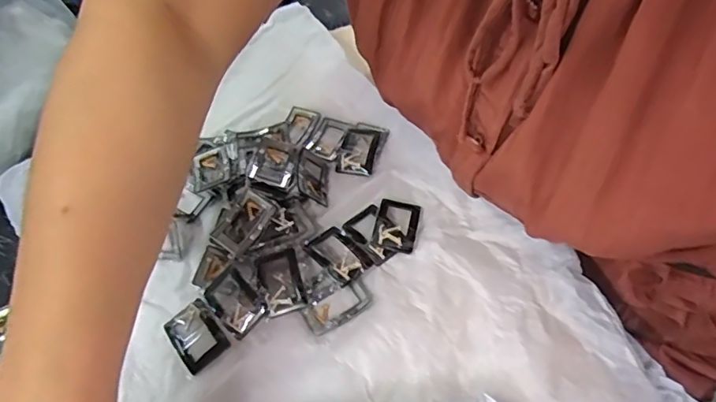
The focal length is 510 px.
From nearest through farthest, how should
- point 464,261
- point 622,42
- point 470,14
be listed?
point 622,42 → point 470,14 → point 464,261

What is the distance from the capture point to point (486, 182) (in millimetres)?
284

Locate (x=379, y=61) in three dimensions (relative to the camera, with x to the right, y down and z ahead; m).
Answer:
(0.014, -0.088, 0.320)

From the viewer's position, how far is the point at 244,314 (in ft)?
1.033

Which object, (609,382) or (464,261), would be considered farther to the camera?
(464,261)

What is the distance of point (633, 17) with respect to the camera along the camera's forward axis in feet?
0.606

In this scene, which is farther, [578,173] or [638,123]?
[578,173]

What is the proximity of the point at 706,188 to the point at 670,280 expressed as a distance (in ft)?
0.532

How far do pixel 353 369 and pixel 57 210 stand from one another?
0.174 metres

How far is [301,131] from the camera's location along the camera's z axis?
1.379ft

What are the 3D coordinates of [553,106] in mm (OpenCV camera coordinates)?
(84, -40, 220)

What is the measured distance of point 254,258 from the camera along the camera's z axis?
0.341 metres

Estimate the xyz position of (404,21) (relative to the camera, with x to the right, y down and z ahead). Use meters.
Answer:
(0.025, -0.096, 0.273)

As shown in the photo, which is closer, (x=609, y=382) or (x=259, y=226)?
(x=609, y=382)

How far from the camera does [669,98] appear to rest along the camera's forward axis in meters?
0.196

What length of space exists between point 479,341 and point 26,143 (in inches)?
16.67

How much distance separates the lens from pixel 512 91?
23.5cm

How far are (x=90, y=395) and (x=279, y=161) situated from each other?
0.209 meters

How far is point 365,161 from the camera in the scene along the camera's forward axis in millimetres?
386

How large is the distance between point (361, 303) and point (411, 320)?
0.034 m

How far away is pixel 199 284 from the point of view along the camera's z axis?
0.333m

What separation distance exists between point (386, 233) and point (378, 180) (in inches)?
2.12

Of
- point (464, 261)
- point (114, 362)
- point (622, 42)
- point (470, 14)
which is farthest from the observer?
point (464, 261)
